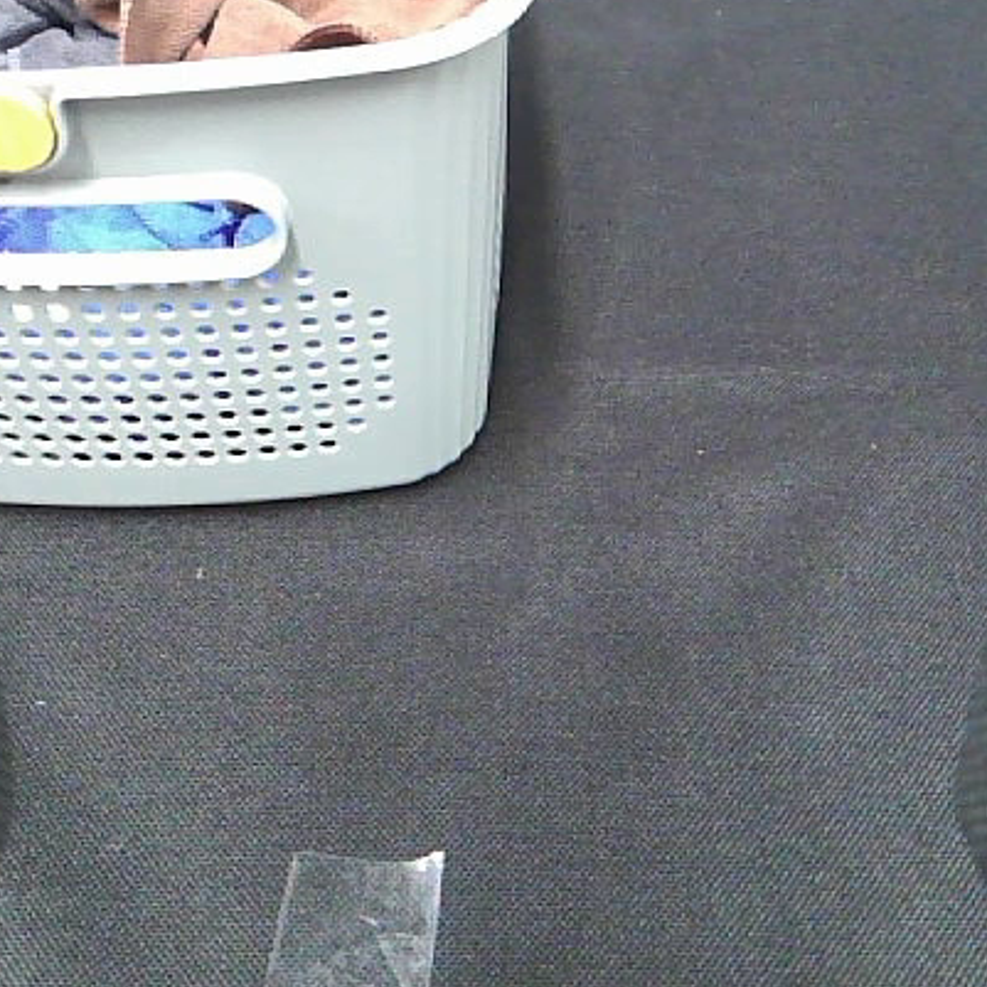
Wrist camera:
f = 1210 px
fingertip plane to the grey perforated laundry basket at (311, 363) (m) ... 0.258
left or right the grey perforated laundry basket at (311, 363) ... left
